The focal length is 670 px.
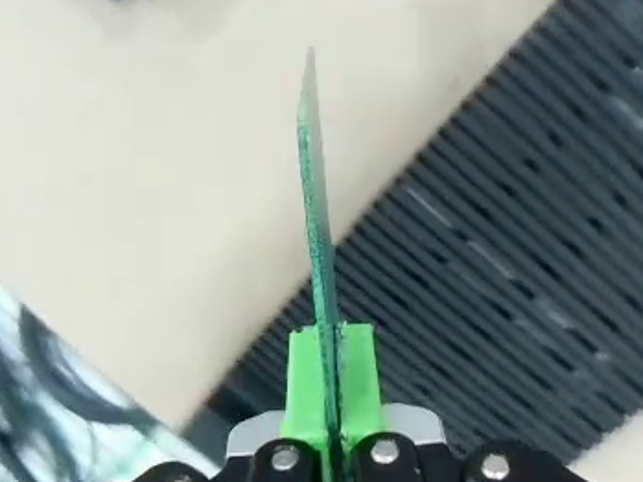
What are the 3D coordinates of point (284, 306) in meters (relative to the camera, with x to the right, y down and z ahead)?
(-0.019, 0.034, 0.349)

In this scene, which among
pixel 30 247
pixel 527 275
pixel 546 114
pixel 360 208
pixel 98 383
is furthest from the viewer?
pixel 98 383

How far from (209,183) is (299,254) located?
0.204 feet

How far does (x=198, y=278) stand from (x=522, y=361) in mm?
186

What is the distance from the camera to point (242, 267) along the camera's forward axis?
37.0cm

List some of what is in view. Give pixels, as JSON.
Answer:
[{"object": "BCB", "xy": [312, 214]}]

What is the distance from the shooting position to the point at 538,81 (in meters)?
0.270

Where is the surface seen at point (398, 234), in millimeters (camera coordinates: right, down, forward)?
(37, -3, 315)

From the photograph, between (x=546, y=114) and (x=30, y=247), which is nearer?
(x=546, y=114)

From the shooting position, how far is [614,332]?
30.6 cm

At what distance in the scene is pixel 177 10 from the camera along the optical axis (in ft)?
1.059

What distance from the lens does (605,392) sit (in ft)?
1.048

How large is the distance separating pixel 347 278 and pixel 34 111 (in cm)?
21.1

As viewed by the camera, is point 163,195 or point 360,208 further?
point 163,195

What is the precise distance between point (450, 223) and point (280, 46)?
119 mm

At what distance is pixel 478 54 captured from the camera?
292 mm

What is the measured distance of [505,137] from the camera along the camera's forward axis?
0.285 metres

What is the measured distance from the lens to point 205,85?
0.334 m
